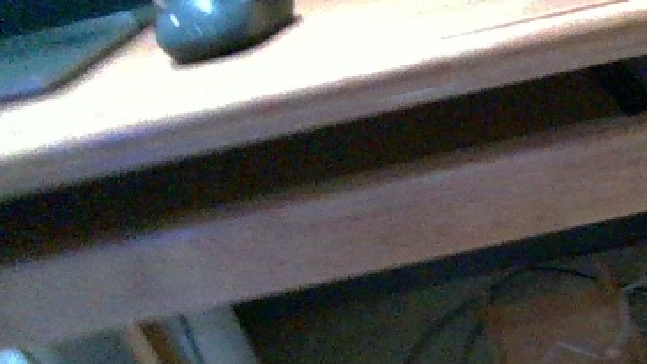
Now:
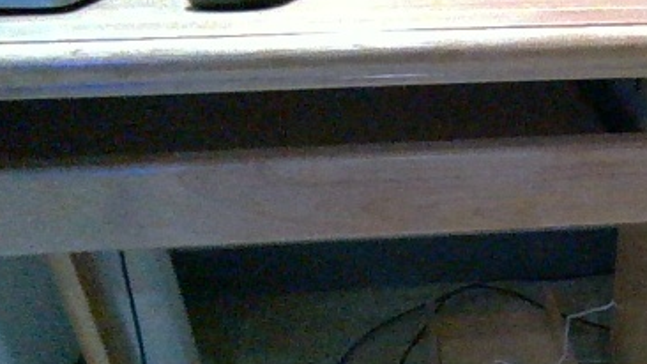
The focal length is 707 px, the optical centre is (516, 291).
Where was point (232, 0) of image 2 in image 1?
[213, 48]
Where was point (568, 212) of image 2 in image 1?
[592, 209]
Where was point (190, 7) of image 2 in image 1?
[173, 63]
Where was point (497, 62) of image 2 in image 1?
[490, 66]
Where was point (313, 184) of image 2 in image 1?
[325, 225]
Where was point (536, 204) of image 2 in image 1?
[557, 205]
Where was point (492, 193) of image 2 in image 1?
[509, 202]
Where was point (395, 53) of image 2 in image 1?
[382, 77]
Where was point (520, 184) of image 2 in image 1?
[537, 188]
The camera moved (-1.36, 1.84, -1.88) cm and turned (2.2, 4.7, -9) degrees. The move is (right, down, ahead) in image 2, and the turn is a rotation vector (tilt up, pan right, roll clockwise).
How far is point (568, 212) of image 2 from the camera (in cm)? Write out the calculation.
In image 1: (592, 209)
Lens distortion: small
Without the rotation = (592, 209) rotated by (-2.2, -4.7, 9) degrees = (543, 245)
Parallax in y = 245 - 212 = 33 px
Pixels from centre = 245 - 291 = -46 px
Depth = (focal length · move down - pixels from centre · move ahead) / parallax = (707 · 1.84 - (-46) · (-1.88)) / 33 = (1300.88 - 86.48) / 33 = 1214.4 / 33 = 36.8 cm
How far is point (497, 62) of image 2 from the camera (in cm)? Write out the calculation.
In image 1: (490, 66)
Lens distortion: small
Without the rotation = (490, 66) rotated by (-2.2, -4.7, 9) degrees = (466, 89)
Parallax in x = 466 - 497 = -31 px
Pixels from centre = 466 - 516 = -50 px
Depth = (focal length · move right - pixels from centre · move ahead) / parallax = (707 · (-1.36) - (-50) · (-1.88)) / (-31) = (-961.52 - 94) / (-31) = -1055.52 / (-31) = 34.0 cm
